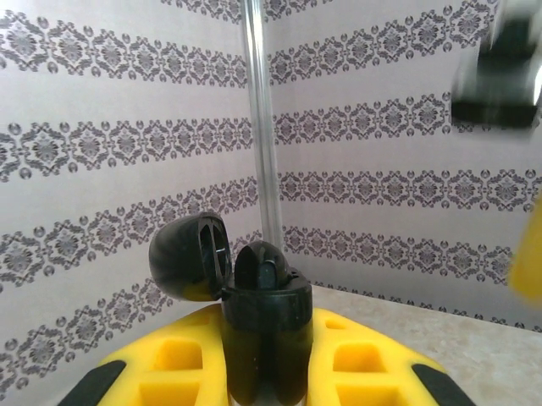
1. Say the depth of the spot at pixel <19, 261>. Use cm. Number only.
42.3
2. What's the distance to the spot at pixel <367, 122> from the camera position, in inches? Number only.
25.6
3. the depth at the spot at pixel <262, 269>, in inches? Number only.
2.8
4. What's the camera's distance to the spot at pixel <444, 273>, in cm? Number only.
62.7
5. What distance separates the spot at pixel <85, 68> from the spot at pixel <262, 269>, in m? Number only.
0.526
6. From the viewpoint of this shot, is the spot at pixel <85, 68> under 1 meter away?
Yes
